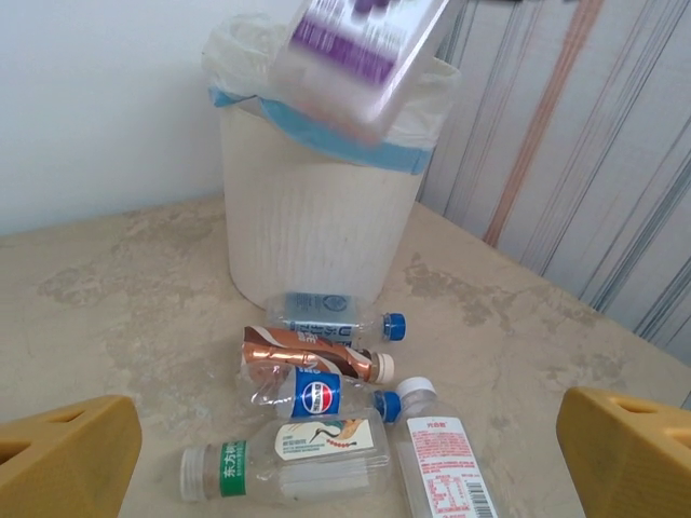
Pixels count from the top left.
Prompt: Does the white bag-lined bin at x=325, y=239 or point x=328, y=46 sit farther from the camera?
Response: white bag-lined bin at x=325, y=239

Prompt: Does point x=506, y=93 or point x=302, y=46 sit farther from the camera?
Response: point x=506, y=93

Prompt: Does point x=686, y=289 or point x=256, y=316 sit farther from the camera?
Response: point x=686, y=289

